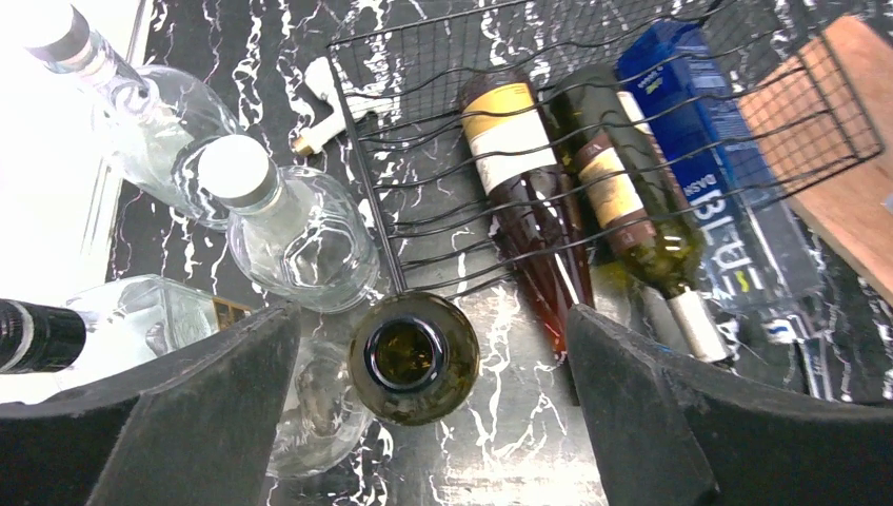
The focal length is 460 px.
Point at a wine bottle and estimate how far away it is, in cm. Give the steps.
Location: (655, 245)
Opposite edges: (608, 237), (679, 200)
Size in pixels = sqrt((679 - 608)**2 + (237 - 200)**2) = 80 px
True size ~ 6.5 cm
Depth = focal length * true size / size in pixels = 460 * 6.5 / 80 = 37.4 cm
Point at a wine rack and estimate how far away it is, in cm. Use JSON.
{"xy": [543, 37], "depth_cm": 51.0}
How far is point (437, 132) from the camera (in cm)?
47.9
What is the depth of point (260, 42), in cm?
50.1
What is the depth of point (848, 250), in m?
0.450
